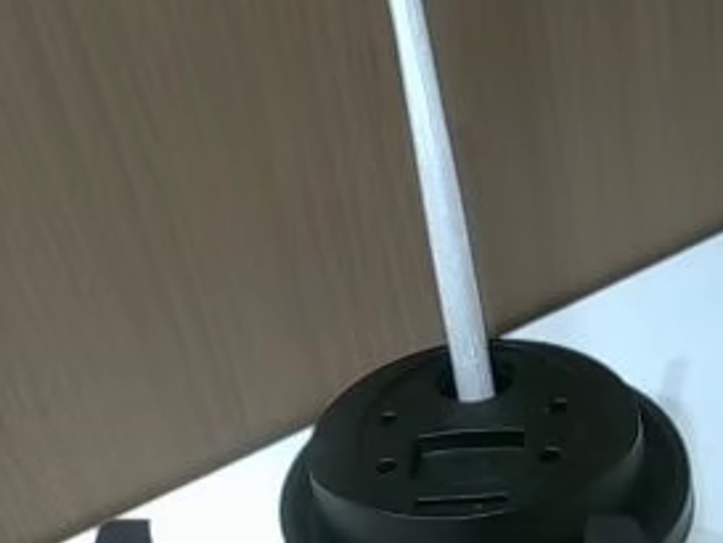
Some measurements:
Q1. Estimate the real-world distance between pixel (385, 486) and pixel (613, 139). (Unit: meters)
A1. 0.289 meters

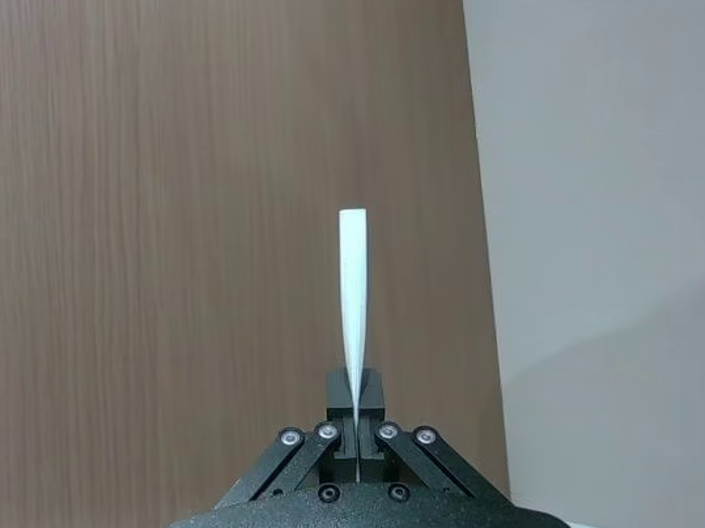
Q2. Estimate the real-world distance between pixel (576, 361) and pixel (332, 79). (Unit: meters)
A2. 0.455 meters

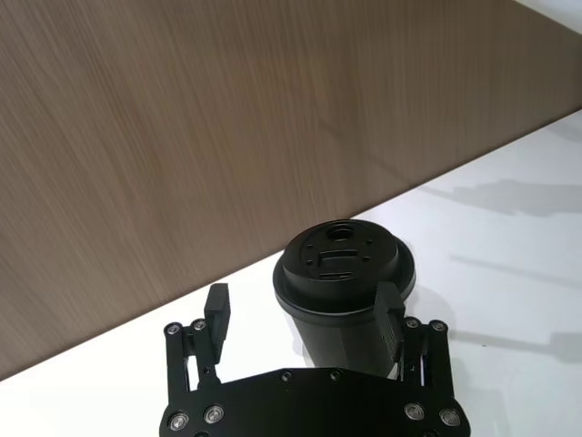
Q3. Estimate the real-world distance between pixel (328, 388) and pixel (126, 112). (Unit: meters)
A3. 0.280 meters

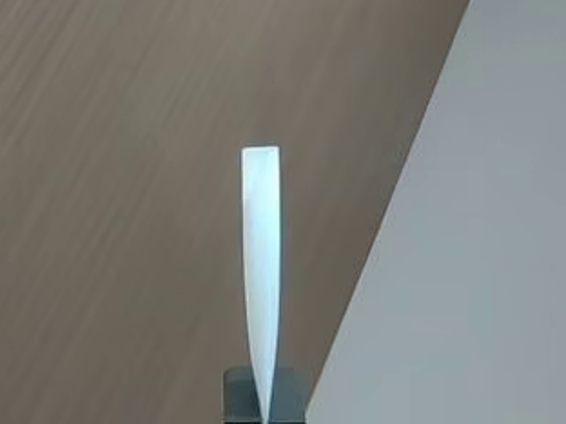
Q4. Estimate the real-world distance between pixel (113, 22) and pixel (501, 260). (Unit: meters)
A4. 0.496 meters

